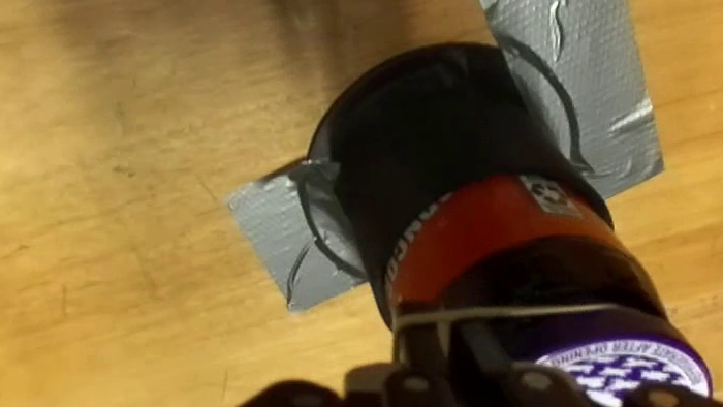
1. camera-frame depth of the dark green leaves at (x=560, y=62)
I don't see any dark green leaves in this image.
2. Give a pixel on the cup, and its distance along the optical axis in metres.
(x=448, y=136), 0.253 m
